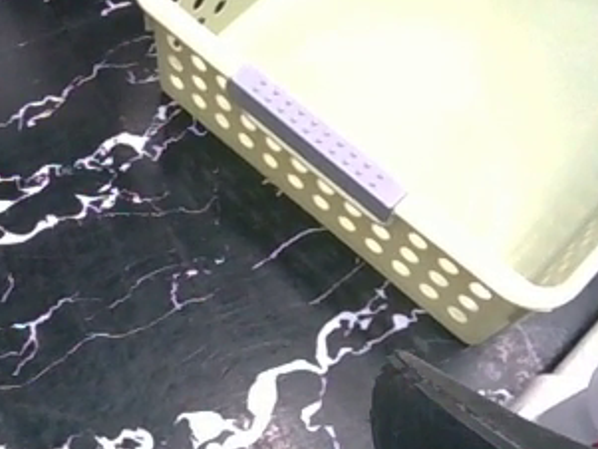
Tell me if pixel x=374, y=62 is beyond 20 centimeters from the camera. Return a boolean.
true
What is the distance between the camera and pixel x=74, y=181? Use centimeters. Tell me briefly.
Approximately 39.7 centimeters.
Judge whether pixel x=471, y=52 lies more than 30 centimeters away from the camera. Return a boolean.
true
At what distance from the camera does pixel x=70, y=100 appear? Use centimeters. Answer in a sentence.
It's 41.5 centimeters away.
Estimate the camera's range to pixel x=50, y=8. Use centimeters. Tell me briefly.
Depth: 43.6 centimeters.
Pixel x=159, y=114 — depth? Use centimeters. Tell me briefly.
Close to 41.9 centimeters.
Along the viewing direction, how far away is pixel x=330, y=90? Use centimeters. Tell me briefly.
Maybe 43.5 centimeters.
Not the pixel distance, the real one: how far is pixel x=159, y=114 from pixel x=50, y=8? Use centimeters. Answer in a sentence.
It comes to 8.6 centimeters.
